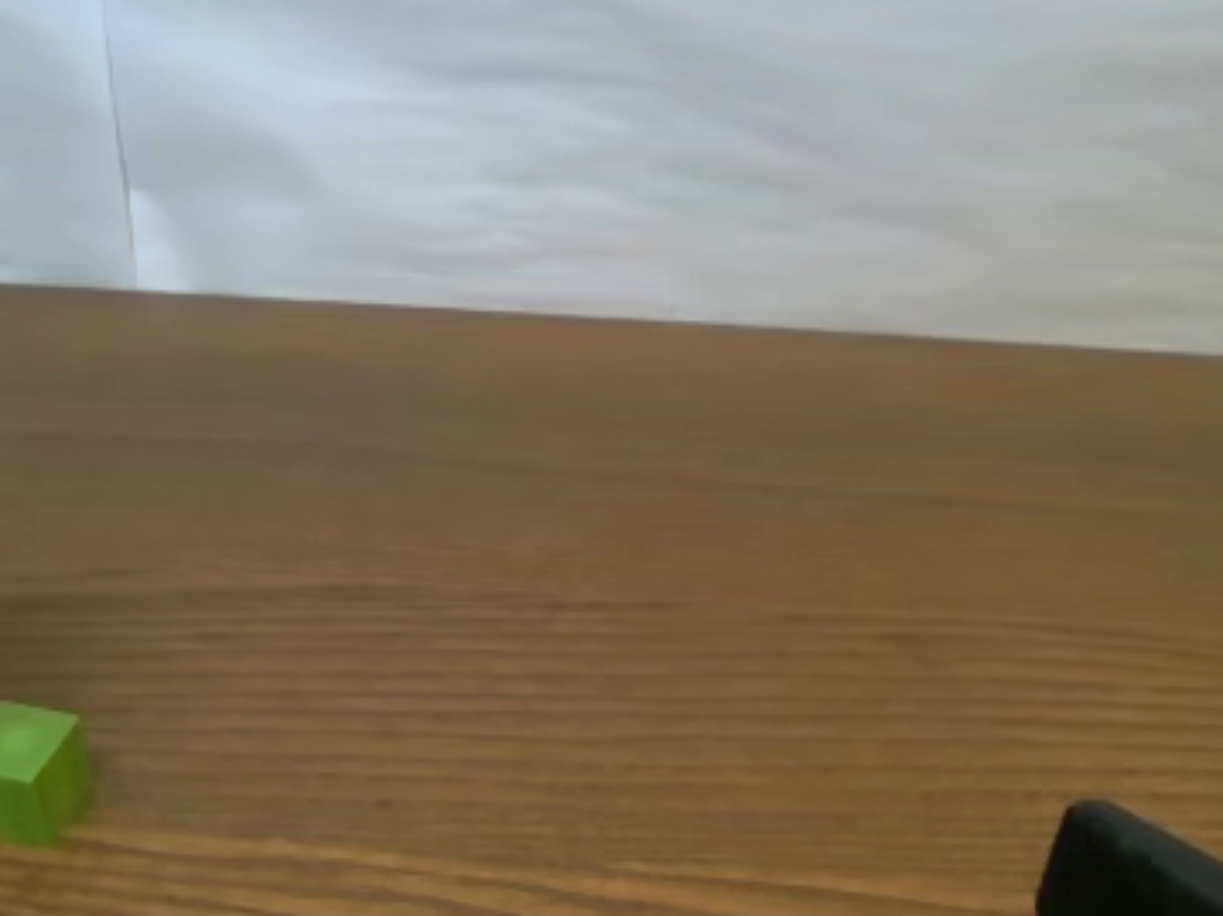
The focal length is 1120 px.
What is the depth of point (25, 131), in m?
0.594
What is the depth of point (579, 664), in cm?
38.3
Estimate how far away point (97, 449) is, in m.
0.490
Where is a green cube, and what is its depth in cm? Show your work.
Position in the image: (22, 763)
Edge pixels: (6, 839), (32, 708)
Size in pixels = √((32 - 6)² + (839 - 708)²) = 134 px
Physical size ≈ 3.6 cm
Distance = focal length · physical size / size in pixels = 1120 · 3.6 / 134 = 30.1 cm
